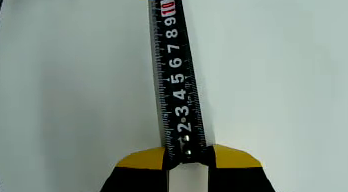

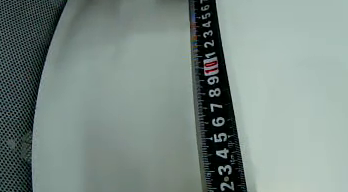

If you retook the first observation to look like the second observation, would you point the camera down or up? Up
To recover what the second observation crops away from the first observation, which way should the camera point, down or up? Down
